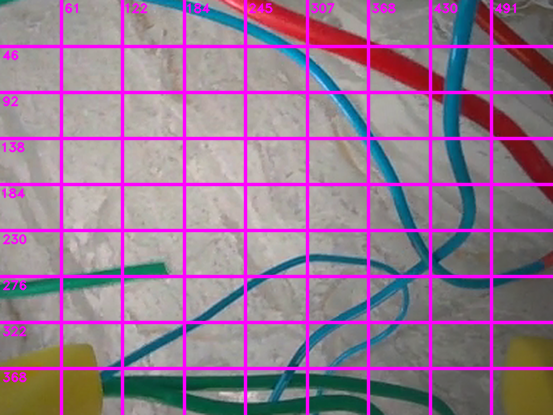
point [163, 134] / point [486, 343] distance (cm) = 16.4
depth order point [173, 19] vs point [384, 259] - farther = point [173, 19]
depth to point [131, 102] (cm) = 27.4
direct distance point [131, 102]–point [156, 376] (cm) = 12.9
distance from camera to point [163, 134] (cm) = 25.9
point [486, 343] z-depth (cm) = 17.5
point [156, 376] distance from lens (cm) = 22.8
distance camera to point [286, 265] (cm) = 21.5
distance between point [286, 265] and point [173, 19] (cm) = 13.9
